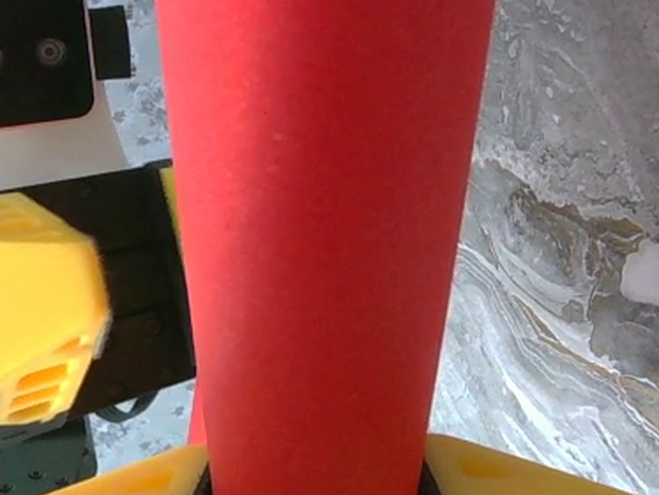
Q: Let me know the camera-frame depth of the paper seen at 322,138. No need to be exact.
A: 5 cm
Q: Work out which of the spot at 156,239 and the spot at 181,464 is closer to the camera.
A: The spot at 181,464
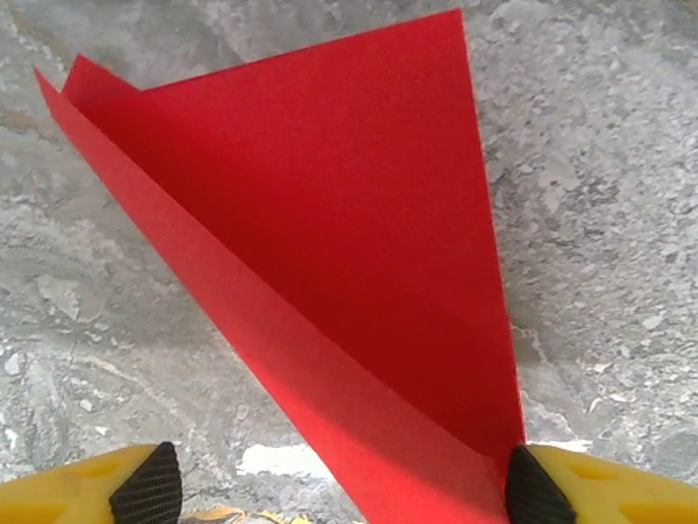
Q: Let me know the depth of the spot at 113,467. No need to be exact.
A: 8 cm
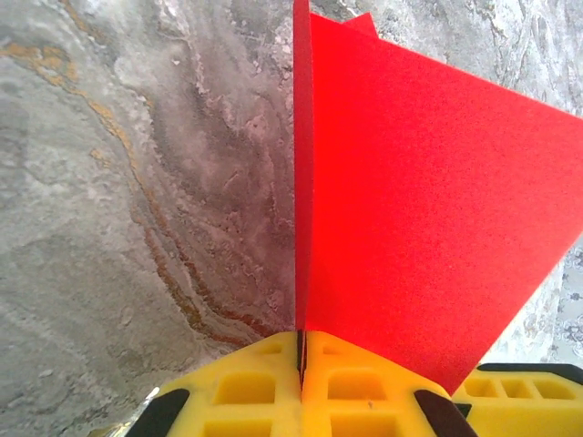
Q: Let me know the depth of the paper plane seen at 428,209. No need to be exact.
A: 8 cm
